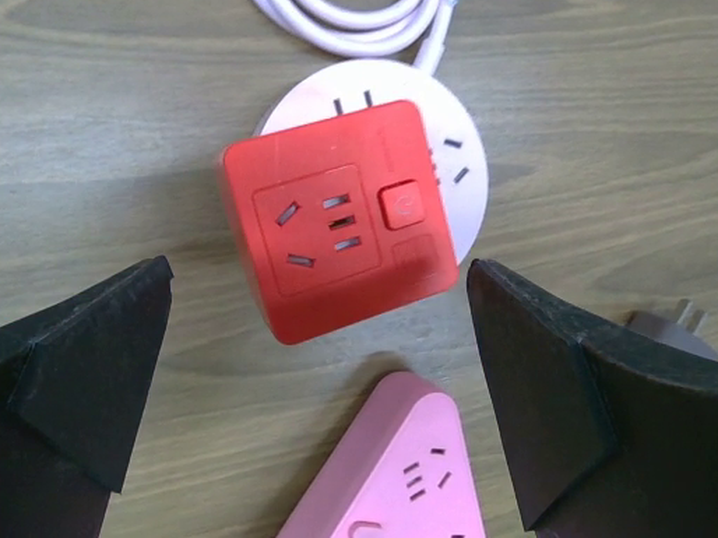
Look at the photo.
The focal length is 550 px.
Width-wise, the red plug comes in at 6.0 centimetres.
A straight line from the red plug at [334, 203] to the round white power strip at [366, 83] would be 7.7 centimetres long.
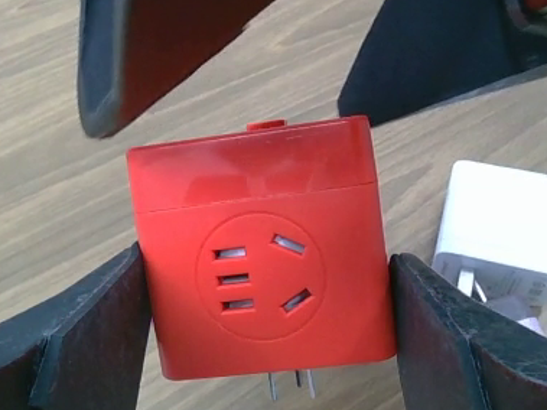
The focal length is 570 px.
Width-wise, the plug at [259, 221] comes in at 5.6 centimetres.
